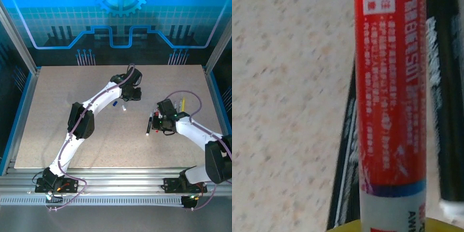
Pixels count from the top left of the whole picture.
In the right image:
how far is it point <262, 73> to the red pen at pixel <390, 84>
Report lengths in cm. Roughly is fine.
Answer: 12cm.
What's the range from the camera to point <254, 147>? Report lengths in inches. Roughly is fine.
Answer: 7in.
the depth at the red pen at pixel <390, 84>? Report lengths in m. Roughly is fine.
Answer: 0.06m.
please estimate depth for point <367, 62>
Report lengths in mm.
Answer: 62mm.
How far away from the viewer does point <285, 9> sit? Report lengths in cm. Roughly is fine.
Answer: 16cm.
